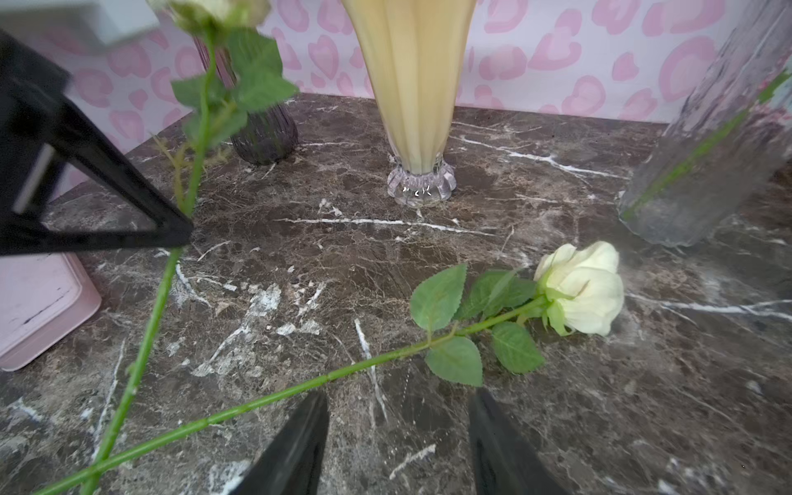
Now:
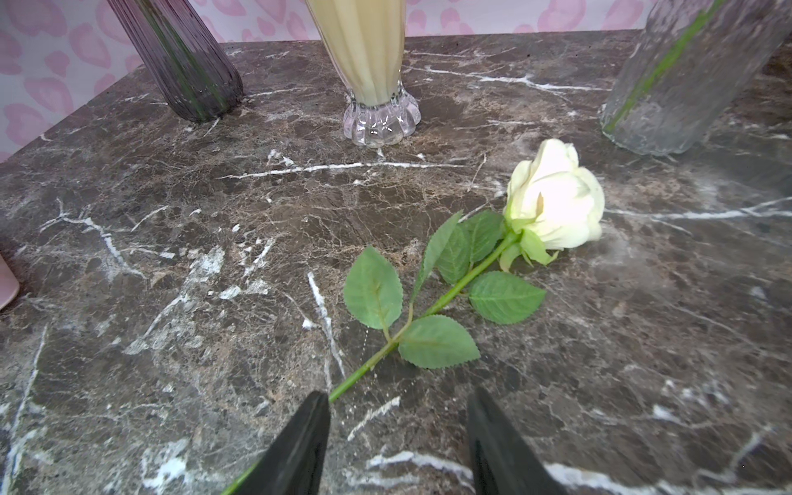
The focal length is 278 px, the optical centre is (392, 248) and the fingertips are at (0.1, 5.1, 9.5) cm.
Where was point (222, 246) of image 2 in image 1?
[279, 285]
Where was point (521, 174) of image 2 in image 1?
[564, 256]
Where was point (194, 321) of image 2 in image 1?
[254, 352]
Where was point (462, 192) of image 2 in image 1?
[492, 259]
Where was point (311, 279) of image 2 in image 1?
[357, 325]
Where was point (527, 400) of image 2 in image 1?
[548, 461]
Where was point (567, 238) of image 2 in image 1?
[583, 323]
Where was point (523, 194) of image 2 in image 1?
[566, 273]
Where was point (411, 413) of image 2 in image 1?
[445, 460]
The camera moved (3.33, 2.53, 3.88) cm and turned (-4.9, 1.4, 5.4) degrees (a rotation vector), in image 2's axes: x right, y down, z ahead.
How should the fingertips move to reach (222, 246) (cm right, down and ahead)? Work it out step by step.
In image 1: (279, 285)
Lens distortion: small
Corrected for the turn = (279, 285) rotated by (4.9, -1.4, -5.4) degrees = (275, 272)
Shift in x = 275 - 222 = 53 px
Pixels from centre = 275 - 392 = -117 px
Depth = (focal length × move right - pixels from centre × move ahead) / shift = (278 × 3.33 - (-117) × 3.88) / 53 = (925.74 - (-453.96)) / 53 = 1379.7 / 53 = 26.0 cm
Right of the camera = (x - centre x) × depth / focal length = (222 - 392) × 26.0 / 278 = -15.9 cm
Down from the camera = (y - centre y) × depth / focal length = (246 - 248) × 26.0 / 278 = -0.2 cm
From the fingertips = (right, down, depth) - fingertips = (-15.9, -0.2, 26.0) - (0.1, 5.1, 9.5) = (-16.0, -5.3, 16.5) cm
Would closing now pinch that exact spot? no
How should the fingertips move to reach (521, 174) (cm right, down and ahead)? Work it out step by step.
In image 1: (564, 256)
Lens distortion: small, but non-square pixels can throw off triangulation
Estimated depth ≈ 20.5 cm
Right of the camera ≈ 9.5 cm
Down from the camera ≈ -5.1 cm
From the fingertips = (right, down, depth) - fingertips = (9.5, -5.1, 20.5) - (0.1, 5.1, 9.5) = (9.4, -10.2, 11.0) cm
Would closing now pinch that exact spot? no
